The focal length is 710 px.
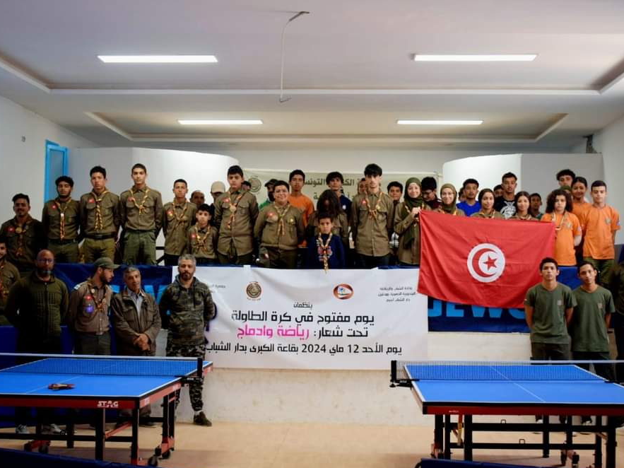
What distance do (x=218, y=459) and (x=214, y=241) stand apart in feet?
11.4

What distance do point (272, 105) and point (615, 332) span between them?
21.9ft

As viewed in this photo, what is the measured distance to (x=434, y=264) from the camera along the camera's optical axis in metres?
9.20

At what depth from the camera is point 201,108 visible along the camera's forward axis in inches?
504

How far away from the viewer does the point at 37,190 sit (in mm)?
13095

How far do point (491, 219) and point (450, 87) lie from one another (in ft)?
9.91

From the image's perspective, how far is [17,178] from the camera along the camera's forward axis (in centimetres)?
1225

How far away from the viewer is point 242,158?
16.6 m

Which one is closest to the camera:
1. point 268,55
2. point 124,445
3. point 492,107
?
point 124,445

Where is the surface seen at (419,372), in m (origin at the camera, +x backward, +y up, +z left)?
(-6.75, -1.32, -1.02)

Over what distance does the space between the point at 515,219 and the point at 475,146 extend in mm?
6913

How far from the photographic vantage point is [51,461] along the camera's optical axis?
4.09 metres

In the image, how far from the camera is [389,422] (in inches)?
356

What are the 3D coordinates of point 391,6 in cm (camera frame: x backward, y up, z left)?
(-741, 237, -82)

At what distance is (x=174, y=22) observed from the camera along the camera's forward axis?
27.9ft

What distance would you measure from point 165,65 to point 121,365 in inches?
200

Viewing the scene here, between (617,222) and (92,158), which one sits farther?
(92,158)

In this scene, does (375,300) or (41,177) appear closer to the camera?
(375,300)

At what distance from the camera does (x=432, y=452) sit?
681cm

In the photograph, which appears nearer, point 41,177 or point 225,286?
point 225,286

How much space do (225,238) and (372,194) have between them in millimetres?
2111

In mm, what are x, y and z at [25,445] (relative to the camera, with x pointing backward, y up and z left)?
(-6970, -2074, 2804)

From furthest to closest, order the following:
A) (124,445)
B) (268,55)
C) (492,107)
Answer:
(492,107) > (268,55) > (124,445)
